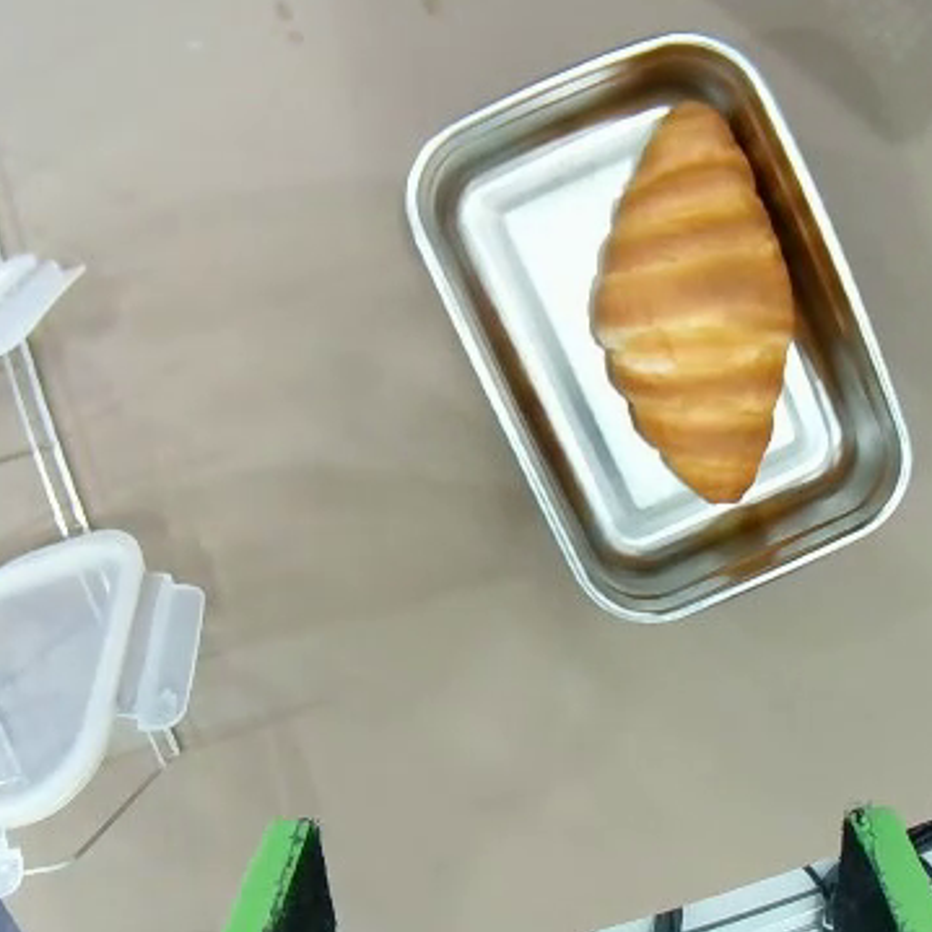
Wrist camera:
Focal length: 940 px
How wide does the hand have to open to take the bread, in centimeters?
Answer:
6.9 cm
